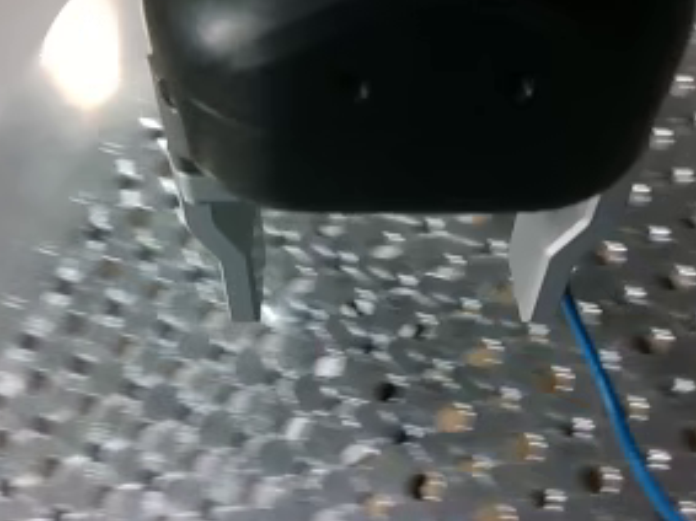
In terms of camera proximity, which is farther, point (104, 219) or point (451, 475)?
point (104, 219)

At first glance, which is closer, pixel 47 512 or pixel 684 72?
pixel 47 512

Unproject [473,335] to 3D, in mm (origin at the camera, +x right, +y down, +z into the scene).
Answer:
(36, 21, 214)

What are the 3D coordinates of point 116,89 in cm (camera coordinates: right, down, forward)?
(-8.2, -6.1, 26.5)

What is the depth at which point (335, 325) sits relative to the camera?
221mm

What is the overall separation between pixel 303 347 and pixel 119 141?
101 mm

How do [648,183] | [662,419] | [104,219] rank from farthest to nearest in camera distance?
1. [104,219]
2. [648,183]
3. [662,419]

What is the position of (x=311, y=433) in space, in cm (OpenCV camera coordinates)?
(-1.0, 4.9, 21.0)

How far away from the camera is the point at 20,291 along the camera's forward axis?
240mm

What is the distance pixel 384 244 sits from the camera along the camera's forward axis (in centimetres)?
22.8

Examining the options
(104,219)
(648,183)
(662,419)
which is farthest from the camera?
(104,219)

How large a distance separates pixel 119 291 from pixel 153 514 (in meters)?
0.070

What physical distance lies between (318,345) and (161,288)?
0.054 metres

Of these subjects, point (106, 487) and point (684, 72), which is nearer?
point (106, 487)

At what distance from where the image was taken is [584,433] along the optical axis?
7.85 inches

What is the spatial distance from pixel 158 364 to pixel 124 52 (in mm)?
119

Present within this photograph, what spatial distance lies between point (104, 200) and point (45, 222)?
0.021m

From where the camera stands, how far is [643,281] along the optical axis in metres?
0.213

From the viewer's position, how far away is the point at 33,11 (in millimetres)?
285

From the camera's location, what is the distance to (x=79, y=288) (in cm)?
23.7

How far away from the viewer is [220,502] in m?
0.206

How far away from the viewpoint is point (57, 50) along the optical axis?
0.276m

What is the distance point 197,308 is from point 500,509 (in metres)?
0.105
